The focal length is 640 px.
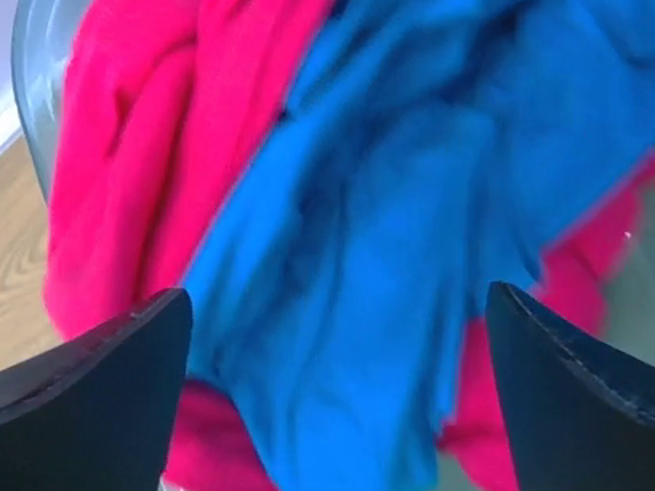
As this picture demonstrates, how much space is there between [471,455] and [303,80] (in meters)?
0.14

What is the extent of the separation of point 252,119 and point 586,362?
143mm

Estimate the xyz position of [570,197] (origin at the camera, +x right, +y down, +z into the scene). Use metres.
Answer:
(0.089, -0.018, 0.227)

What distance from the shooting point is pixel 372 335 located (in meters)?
0.23

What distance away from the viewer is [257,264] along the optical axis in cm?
21.5

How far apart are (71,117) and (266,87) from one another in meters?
0.07

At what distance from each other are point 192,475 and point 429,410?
0.09 meters

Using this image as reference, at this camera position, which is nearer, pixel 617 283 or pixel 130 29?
pixel 130 29

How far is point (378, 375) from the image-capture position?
0.765ft

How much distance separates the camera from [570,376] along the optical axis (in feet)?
0.30

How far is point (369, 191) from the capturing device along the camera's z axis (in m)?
0.23

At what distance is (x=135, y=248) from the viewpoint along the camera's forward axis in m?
0.21

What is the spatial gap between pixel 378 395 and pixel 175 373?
0.363 feet

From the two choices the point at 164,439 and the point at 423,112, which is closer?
the point at 164,439

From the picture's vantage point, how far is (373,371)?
0.23m

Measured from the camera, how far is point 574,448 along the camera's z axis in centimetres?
9.1

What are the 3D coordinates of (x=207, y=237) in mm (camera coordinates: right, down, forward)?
(-40, -3, 213)

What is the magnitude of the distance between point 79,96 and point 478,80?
0.14 metres

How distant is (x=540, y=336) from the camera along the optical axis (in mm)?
107

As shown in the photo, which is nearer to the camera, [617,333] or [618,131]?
[618,131]

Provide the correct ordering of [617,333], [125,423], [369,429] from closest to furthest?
1. [125,423]
2. [369,429]
3. [617,333]

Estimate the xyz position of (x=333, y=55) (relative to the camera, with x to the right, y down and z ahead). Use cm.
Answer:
(0.2, -6.2, 20.5)

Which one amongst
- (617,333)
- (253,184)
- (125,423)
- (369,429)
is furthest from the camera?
(617,333)
